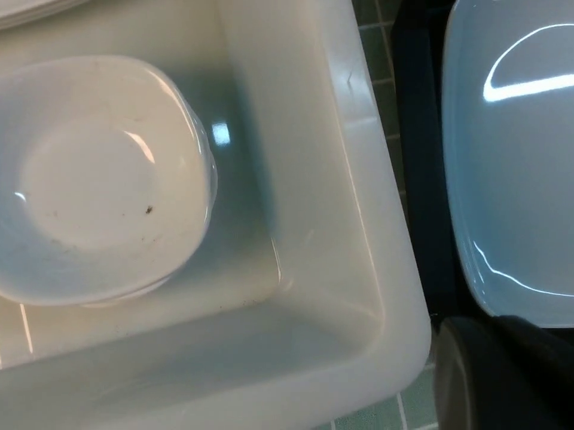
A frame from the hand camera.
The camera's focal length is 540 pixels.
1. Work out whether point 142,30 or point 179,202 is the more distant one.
Point 142,30.
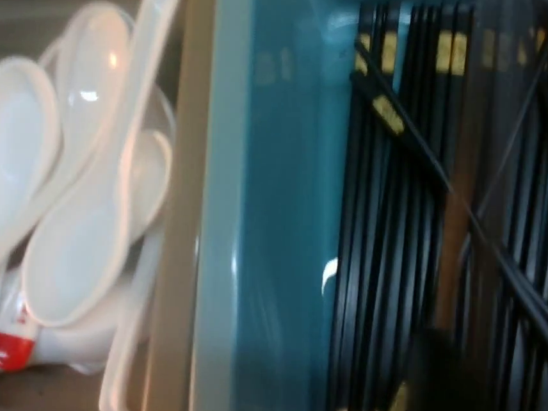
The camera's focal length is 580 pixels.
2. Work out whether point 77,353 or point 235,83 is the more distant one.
Point 77,353.
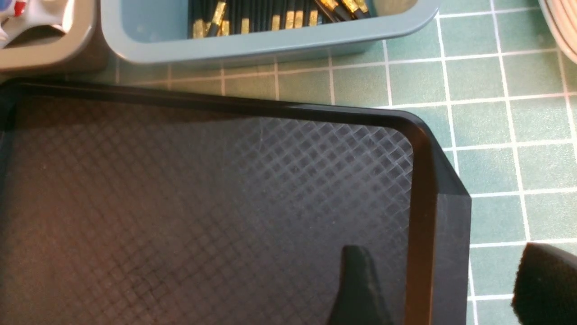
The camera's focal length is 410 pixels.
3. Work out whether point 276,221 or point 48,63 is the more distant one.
Point 276,221.
